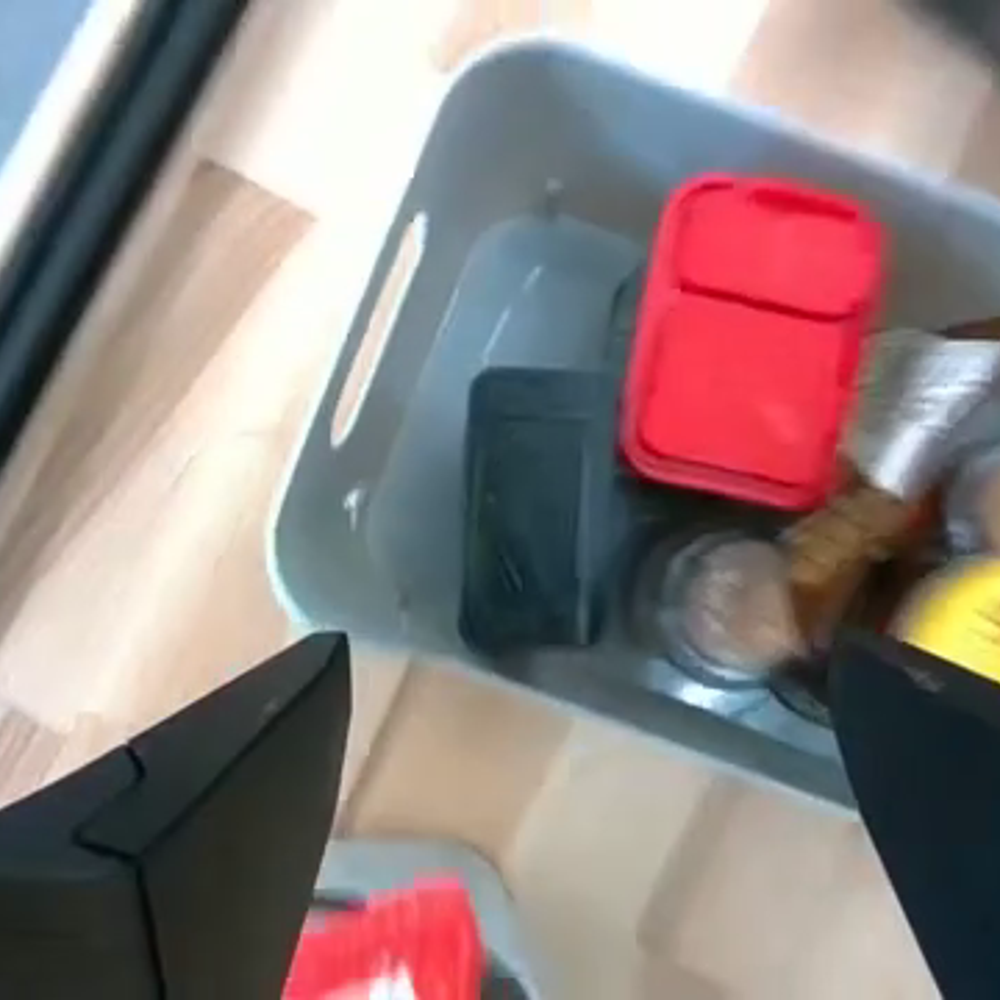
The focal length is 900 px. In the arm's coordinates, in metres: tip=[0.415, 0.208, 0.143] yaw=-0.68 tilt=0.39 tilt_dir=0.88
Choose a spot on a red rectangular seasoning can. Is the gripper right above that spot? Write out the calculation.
Red rectangular seasoning can: at (751, 340)
Spot straight below the gripper: (562, 621)
Error right in the image ≈ 0.039 m
Error up in the image ≈ 0.056 m
Image right, in the arm's axes = (cos(yaw), sin(yaw)) = (cos(-0.68), sin(-0.68)) = (0.778, -0.629)
Image up, in the arm's axes = (-sin(yaw), cos(yaw)) = (0.629, 0.778)
Move = error right · image right + error up · image up = 0.039 · (0.778, -0.629) + 0.056 · (0.629, 0.778) = (0.066, 0.019) m
Goal = tip + move = (0.415, 0.208) + (0.066, 0.019) = (0.481, 0.227) m
Length of the move = √(0.066² + 0.019²) = 0.069 m
Lined up (within 0.02 m)? 0.069 ≥ 0.02, so no
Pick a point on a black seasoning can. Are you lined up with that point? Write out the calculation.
Black seasoning can: at (537, 515)
Spot straight below the gripper: (562, 621)
Error right in the image ≈ -0.005 m
Error up in the image ≈ 0.020 m
Image right, in the arm's axes = (cos(yaw), sin(yaw)) = (cos(-0.68), sin(-0.68)) = (0.778, -0.629)
Image up, in the arm's axes = (-sin(yaw), cos(yaw)) = (0.629, 0.778)
Move = error right · image right + error up · image up = -0.005 · (0.778, -0.629) + 0.020 · (0.629, 0.778) = (0.009, 0.019) m
Goal = tip + move = (0.415, 0.208) + (0.009, 0.019) = (0.424, 0.227) m
Length of the move = √(0.009² + 0.019²) = 0.021 m
Lined up (within 0.02 m)? 0.021 ≥ 0.02, so no
